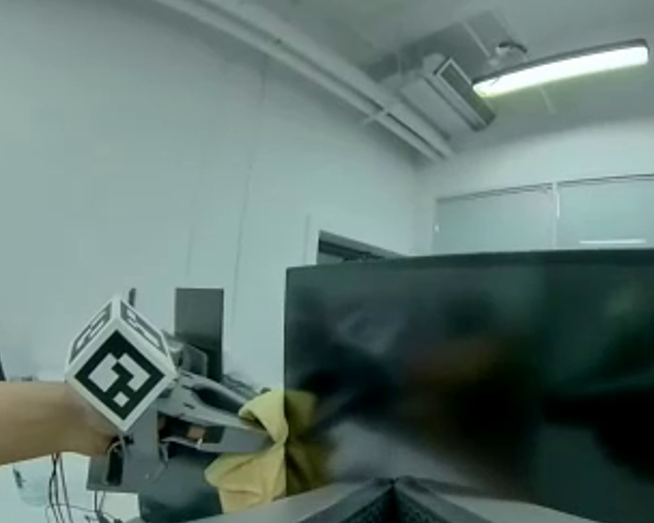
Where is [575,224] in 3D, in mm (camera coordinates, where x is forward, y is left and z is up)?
(2070, -1889, 354)

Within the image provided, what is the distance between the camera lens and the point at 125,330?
240mm

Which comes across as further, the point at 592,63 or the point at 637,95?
the point at 637,95

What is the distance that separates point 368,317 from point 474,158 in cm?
319.4

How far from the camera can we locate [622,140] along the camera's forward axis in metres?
1.84

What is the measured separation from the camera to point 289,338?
0.32 meters

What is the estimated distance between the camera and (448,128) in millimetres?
3001

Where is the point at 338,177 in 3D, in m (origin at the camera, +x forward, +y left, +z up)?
(2.779, -0.087, 0.709)

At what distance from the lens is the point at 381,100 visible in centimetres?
248.6

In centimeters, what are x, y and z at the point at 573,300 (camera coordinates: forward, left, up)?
(11.0, -10.2, -1.3)

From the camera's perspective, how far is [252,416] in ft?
1.02

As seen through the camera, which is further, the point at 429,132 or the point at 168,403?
the point at 429,132

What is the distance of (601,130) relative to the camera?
6.493ft

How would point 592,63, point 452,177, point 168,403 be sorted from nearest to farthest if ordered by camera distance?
1. point 168,403
2. point 592,63
3. point 452,177

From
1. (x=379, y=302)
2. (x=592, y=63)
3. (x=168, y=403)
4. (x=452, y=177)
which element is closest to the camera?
(x=379, y=302)

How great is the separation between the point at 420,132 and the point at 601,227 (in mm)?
1734

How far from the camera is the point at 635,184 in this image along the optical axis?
5.686 feet

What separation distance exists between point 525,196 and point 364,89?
1.58 meters

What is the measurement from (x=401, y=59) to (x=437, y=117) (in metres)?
0.64

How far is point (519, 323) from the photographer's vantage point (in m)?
0.13

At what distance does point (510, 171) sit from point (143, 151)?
2778 millimetres

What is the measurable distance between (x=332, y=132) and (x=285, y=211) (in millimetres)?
858

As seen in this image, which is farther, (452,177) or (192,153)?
(452,177)
